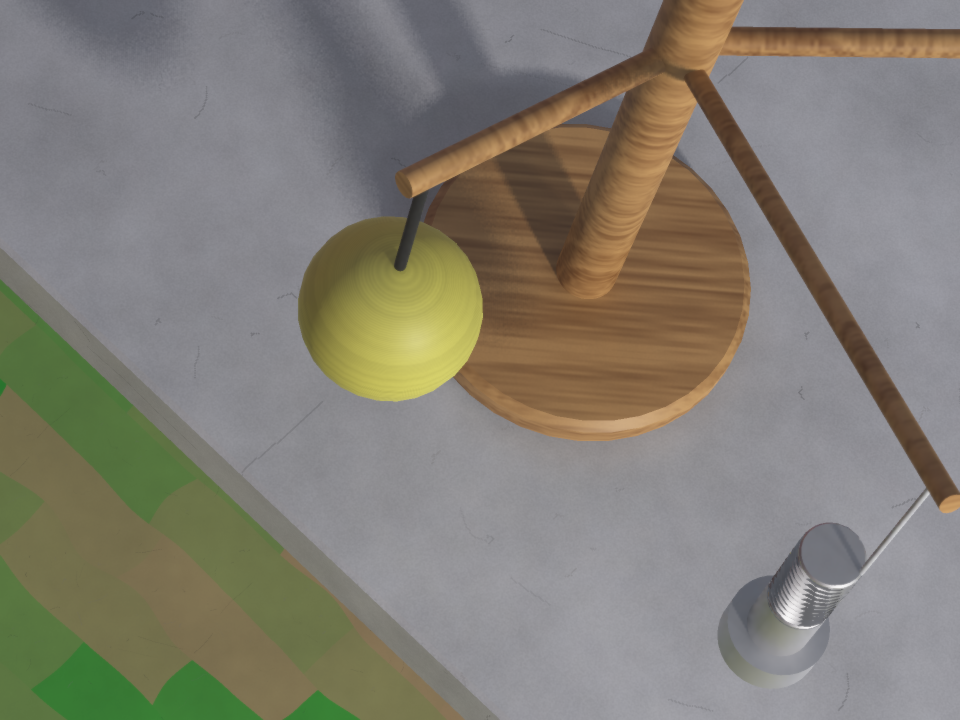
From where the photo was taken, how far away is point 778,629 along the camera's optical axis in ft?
2.78

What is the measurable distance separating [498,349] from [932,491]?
0.894ft

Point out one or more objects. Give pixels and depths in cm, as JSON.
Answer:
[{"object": "bolt", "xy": [791, 609], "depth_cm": 83.4}]

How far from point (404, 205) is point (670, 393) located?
11.5 centimetres

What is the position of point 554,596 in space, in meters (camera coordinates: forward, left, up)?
(0.973, -0.025, -0.078)

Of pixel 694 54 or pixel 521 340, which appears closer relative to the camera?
pixel 694 54

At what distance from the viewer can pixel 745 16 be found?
107.2cm

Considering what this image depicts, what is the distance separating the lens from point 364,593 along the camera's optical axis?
967mm

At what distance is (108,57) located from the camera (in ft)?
3.37

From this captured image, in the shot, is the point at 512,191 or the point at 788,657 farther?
the point at 512,191

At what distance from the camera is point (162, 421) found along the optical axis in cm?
99.7

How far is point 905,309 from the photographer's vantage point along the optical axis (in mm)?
1034

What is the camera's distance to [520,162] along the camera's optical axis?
1019mm

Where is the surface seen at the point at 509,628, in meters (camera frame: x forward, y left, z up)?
(0.966, -0.010, -0.088)

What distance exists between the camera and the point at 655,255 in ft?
3.32

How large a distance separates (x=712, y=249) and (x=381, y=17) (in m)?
0.15

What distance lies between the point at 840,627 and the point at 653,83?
218mm
